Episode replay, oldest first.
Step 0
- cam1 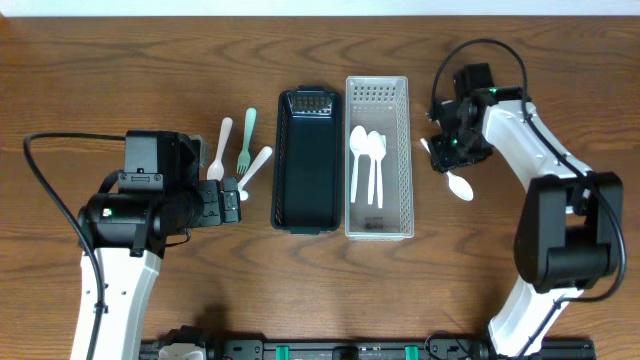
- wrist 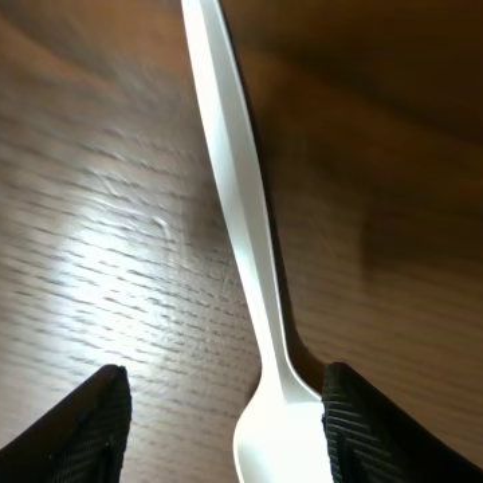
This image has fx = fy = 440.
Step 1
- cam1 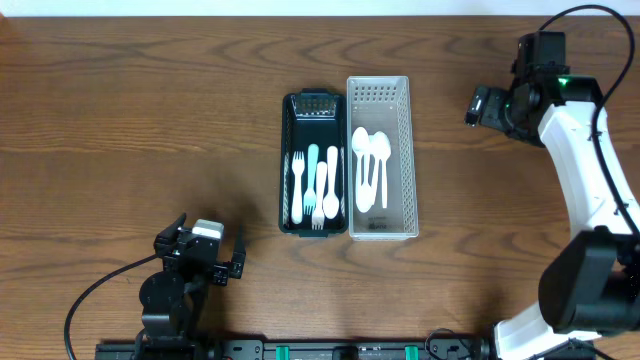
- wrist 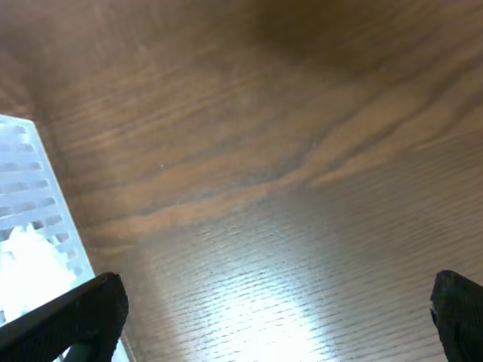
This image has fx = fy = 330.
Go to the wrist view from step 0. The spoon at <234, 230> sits 4 cm from the gripper's fingertips.
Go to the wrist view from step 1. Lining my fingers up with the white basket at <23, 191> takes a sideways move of 17 cm left.
